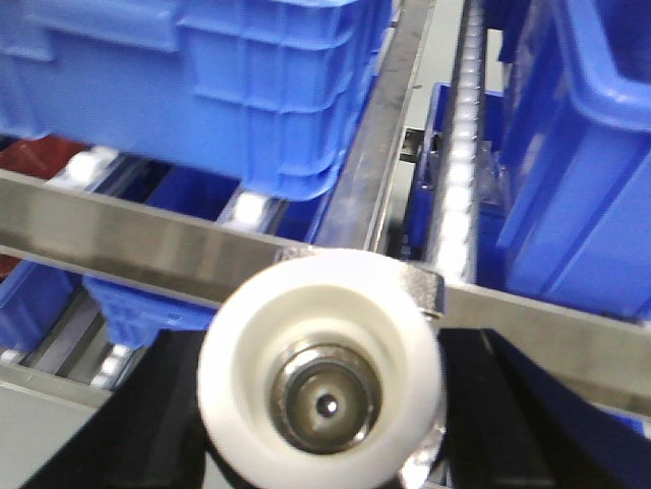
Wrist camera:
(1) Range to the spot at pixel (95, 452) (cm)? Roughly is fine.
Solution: 7 centimetres.
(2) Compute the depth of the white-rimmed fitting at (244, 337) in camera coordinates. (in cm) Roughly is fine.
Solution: 9 centimetres.
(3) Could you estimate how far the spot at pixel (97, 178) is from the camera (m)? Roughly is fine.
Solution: 0.43 metres.
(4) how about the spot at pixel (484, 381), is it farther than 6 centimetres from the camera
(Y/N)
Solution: Y.
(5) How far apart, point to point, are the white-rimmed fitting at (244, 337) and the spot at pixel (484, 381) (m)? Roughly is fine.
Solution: 0.04 metres.
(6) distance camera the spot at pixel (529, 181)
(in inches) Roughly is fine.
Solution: 13 inches.
